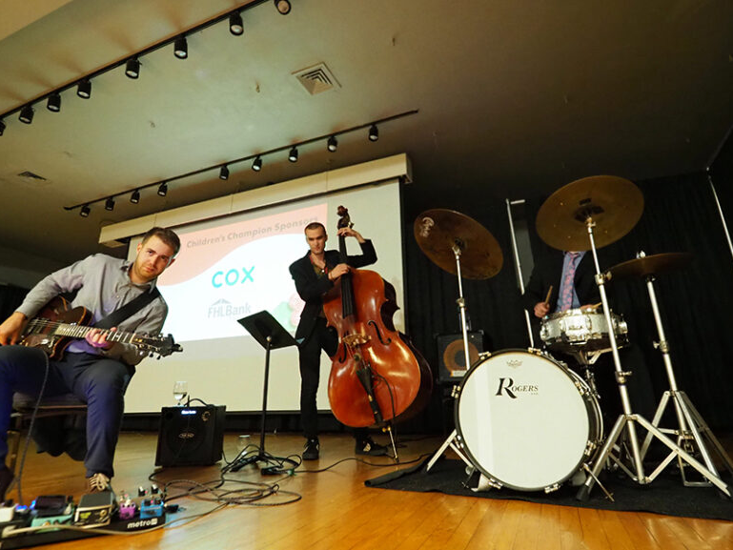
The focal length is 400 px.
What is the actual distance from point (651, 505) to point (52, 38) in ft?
14.8

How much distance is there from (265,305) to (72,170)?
9.27ft

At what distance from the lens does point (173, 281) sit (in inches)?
200

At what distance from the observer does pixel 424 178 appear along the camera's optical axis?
4934mm

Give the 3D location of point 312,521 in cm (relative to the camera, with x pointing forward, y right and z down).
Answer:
(134, -18, 82)

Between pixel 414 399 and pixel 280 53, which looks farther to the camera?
pixel 280 53

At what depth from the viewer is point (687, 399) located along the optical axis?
1.77 meters

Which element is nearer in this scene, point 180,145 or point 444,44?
point 444,44

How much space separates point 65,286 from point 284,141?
287 cm

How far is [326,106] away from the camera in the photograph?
379 centimetres

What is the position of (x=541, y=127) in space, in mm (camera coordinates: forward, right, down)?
(3977, 1745, -1468)

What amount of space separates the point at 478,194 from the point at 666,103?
7.05 feet

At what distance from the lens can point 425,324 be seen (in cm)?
482

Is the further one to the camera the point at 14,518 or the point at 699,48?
the point at 699,48

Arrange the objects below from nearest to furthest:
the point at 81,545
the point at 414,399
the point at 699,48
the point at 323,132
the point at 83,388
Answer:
the point at 81,545
the point at 83,388
the point at 414,399
the point at 699,48
the point at 323,132

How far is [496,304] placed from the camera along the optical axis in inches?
182

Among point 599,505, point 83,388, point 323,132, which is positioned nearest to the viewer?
point 599,505

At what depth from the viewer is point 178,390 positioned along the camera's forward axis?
288 cm

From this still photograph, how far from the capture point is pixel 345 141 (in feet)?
14.1

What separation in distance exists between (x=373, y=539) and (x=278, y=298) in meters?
3.45

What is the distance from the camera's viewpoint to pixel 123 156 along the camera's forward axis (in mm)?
4543

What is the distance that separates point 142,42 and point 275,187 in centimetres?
209

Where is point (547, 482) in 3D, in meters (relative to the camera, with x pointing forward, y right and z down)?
(1.49, 0.68, 0.78)
